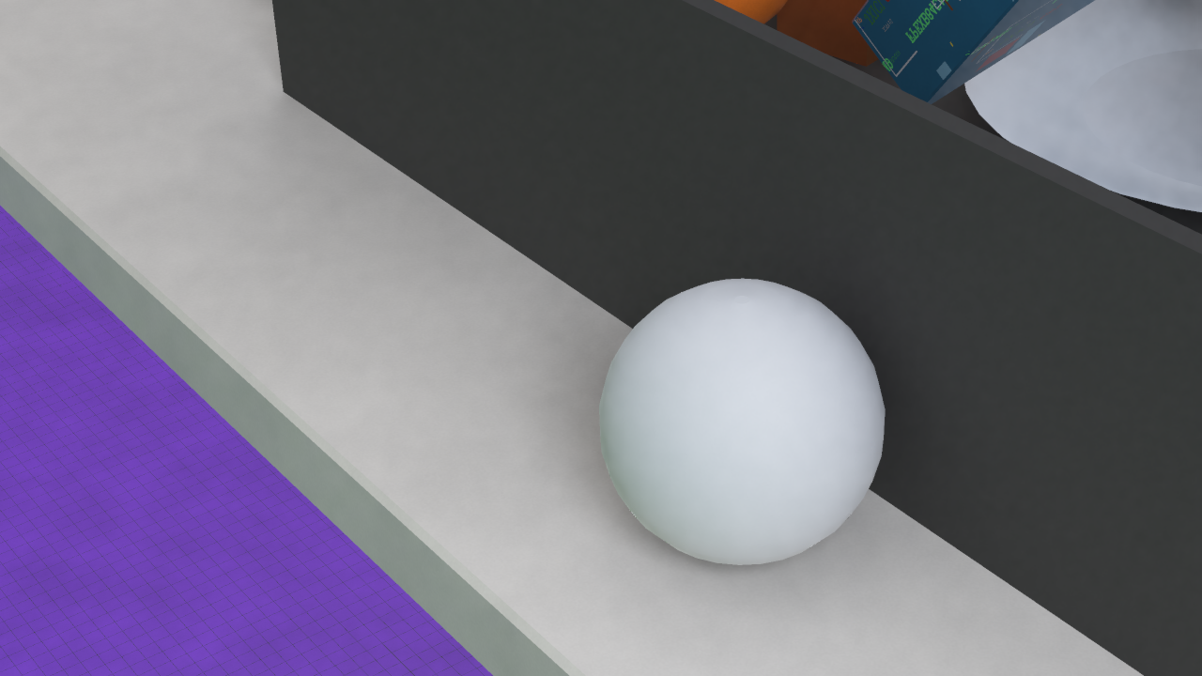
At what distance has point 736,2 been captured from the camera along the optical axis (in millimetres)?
762

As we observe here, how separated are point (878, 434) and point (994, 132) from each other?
255 mm

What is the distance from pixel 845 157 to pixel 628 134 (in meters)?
0.098

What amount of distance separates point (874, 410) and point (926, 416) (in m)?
0.026

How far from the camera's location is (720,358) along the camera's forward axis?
1.697 ft

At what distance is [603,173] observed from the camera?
0.642 metres

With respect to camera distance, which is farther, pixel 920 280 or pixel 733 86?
pixel 733 86

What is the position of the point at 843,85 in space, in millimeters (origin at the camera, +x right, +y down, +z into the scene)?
(62, -64, 533)

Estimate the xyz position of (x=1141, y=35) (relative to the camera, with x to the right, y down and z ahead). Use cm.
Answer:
(20.8, -11.6, 80.7)

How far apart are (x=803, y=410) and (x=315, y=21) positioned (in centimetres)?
32.6

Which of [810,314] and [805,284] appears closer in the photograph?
[810,314]

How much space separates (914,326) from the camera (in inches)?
21.41

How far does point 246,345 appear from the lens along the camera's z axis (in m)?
0.659

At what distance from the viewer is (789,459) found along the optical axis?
515 millimetres

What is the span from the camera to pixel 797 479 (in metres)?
0.517

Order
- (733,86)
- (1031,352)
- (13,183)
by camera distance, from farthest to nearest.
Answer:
(13,183) > (733,86) > (1031,352)

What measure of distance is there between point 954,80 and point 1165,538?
19.5 cm

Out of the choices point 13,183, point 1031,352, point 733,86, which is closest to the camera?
point 1031,352

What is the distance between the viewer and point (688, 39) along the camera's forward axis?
1.907ft

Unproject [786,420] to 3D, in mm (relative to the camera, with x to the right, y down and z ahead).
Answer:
(45, 20, 513)

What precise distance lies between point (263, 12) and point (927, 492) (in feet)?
1.403

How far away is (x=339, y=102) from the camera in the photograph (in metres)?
0.776
